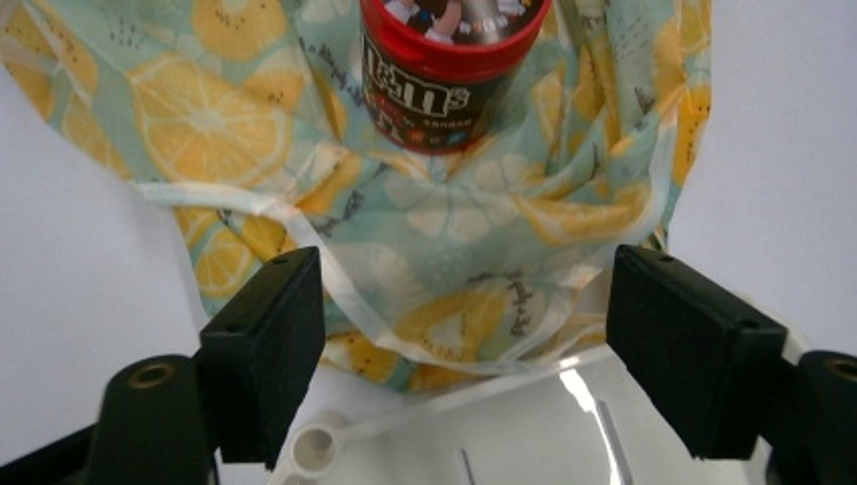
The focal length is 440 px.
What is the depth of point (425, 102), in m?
0.161
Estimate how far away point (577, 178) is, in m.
0.173
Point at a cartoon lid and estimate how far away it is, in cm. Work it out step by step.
Pixel: (459, 23)
Edge pixels: (401, 22), (530, 22)
Size in pixels = 530 - 401 = 129 px
Physical size ≈ 4.1 cm
Distance from the camera = focal length × physical size / size in pixels = 440 × 4.1 / 129 = 14.0 cm
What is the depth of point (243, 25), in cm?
17.5
